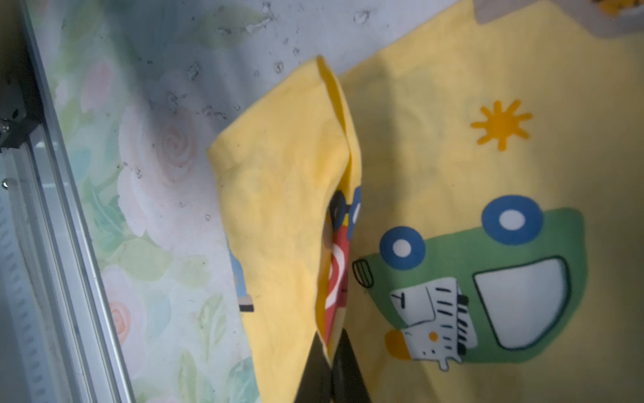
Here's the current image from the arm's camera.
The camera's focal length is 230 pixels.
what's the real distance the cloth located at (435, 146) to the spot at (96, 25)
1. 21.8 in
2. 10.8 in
2

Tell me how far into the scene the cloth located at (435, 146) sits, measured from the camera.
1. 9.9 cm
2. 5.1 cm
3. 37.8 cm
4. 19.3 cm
1

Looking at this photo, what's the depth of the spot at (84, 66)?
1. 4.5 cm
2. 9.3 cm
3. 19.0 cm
3

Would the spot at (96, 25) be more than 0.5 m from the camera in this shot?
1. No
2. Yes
1

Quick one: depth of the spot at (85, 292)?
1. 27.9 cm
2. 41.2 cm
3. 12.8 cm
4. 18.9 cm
4

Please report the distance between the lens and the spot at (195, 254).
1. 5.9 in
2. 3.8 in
1

